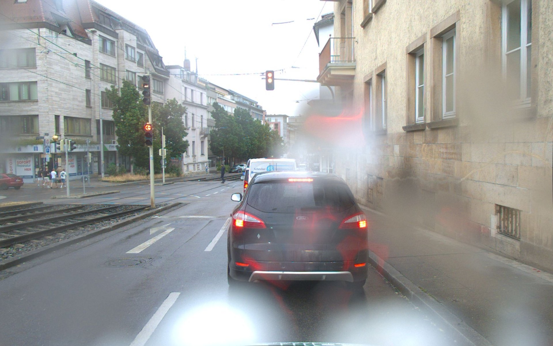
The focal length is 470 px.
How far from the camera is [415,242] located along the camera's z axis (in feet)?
29.2

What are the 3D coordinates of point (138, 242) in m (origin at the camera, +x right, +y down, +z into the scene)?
(-2.98, 1.45, 9.76)

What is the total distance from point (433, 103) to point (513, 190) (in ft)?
12.0

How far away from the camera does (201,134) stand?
79500mm

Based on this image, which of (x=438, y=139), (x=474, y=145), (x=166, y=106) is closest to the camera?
(x=474, y=145)

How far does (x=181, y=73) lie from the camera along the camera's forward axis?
241 feet

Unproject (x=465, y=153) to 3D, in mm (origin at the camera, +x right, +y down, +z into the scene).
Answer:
(3388, -291, 8556)

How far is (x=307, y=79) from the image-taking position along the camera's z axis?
964 inches

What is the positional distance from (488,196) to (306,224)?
399 cm

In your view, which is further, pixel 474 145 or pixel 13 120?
pixel 13 120

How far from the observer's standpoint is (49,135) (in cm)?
4391

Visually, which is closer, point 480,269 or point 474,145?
point 480,269

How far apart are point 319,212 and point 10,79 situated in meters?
50.6

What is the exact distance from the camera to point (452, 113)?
383 inches

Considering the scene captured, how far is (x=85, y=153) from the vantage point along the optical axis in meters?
52.0

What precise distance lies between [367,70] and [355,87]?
2.19 meters

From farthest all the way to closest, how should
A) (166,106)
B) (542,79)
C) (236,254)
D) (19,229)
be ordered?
(166,106), (19,229), (542,79), (236,254)

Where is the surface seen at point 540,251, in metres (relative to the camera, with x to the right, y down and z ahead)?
(3.49, 1.04, 6.26)

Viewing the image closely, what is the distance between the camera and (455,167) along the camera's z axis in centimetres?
900

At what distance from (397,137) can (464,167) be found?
4.40m

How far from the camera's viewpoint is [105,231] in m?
11.2

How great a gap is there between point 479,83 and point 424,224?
392 cm

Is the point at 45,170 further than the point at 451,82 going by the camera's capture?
Yes
